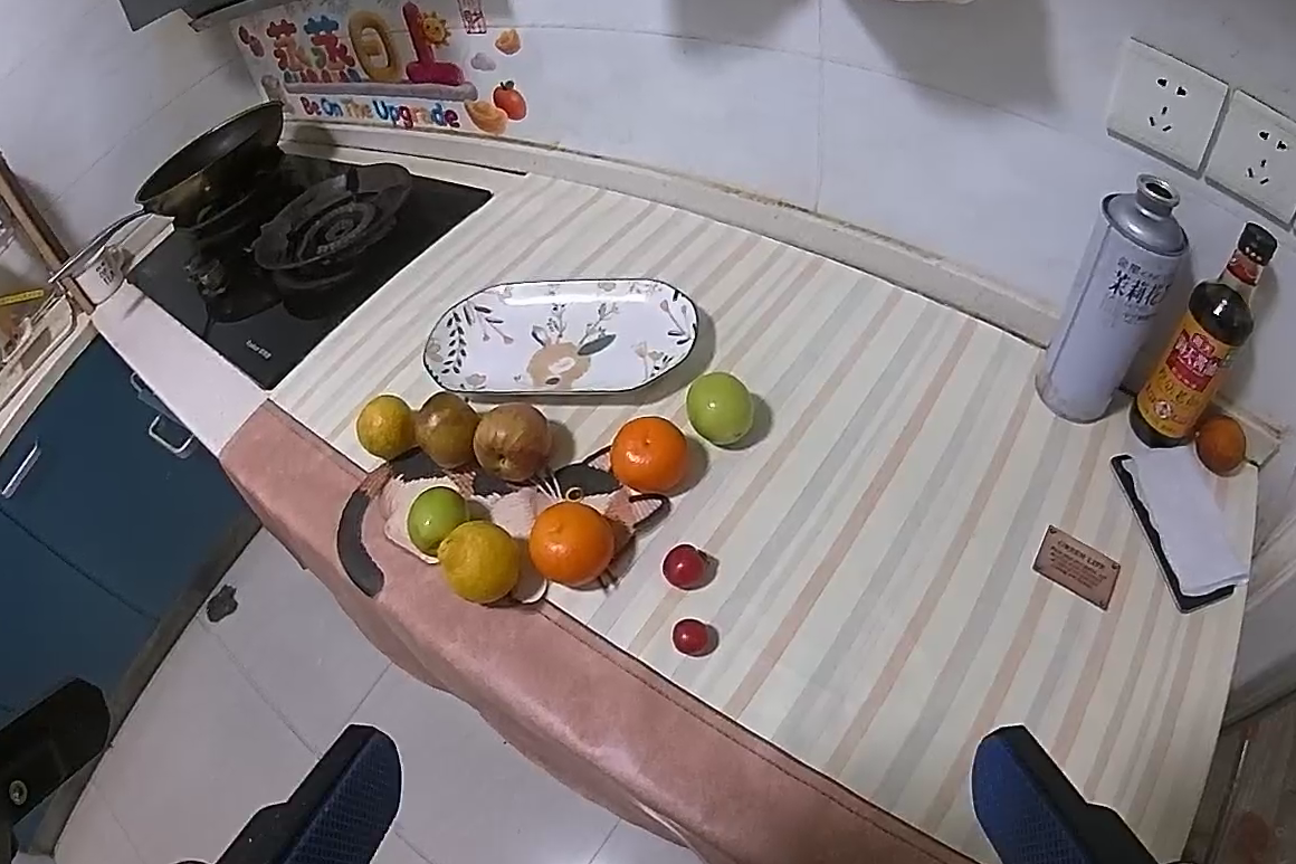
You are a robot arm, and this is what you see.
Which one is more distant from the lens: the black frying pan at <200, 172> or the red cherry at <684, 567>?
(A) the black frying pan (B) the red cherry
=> (A) the black frying pan
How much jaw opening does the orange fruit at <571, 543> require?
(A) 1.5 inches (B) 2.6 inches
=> (B) 2.6 inches
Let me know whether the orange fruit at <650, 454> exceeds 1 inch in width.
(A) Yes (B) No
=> (A) Yes
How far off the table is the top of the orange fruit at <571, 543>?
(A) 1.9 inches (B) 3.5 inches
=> (A) 1.9 inches
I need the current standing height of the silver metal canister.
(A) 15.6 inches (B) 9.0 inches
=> (B) 9.0 inches
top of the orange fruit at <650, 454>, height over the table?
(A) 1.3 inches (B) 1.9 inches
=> (B) 1.9 inches
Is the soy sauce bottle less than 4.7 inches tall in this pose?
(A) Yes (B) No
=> (B) No
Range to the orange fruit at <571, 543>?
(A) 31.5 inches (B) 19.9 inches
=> (B) 19.9 inches
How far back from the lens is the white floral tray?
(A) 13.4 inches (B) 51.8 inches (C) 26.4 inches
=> (C) 26.4 inches
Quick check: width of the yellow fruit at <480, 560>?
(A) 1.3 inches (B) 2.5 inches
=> (B) 2.5 inches
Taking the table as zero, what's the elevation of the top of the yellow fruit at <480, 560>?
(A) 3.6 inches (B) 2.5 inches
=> (B) 2.5 inches
